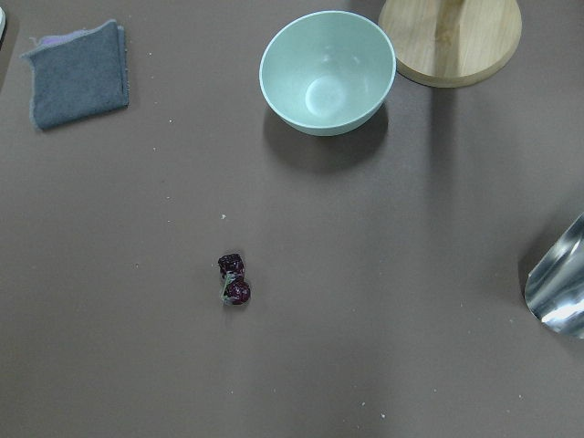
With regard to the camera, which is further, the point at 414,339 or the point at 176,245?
the point at 176,245

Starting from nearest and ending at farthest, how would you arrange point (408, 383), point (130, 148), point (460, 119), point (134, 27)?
point (408, 383) < point (460, 119) < point (130, 148) < point (134, 27)

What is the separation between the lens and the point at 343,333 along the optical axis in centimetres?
39.8

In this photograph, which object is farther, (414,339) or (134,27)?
(134,27)

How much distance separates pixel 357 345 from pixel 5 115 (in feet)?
1.69

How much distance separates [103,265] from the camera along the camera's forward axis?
0.46 meters

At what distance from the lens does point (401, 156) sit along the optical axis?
435 mm

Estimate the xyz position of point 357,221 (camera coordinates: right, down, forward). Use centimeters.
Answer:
(6.4, 0.4, 42.4)

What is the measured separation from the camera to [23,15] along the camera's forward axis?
0.58 meters

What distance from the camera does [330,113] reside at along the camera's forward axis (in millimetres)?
451

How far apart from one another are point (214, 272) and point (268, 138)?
0.16m

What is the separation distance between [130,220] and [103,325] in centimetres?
11.4

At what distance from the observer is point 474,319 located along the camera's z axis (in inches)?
15.03

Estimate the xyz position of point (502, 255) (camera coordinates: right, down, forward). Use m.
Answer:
(0.195, 0.035, 0.393)

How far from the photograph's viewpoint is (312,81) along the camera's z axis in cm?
46.2

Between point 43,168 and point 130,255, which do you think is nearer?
point 130,255

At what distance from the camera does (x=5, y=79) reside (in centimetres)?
55.6

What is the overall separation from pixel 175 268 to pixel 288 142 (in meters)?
0.18

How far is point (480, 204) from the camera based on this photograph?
0.41 m

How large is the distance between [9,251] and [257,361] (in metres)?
0.32

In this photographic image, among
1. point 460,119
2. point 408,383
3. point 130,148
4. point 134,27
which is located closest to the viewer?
point 408,383

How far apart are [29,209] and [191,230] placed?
0.674 feet

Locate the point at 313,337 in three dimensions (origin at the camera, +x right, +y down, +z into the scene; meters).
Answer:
(0.019, 0.114, 0.401)
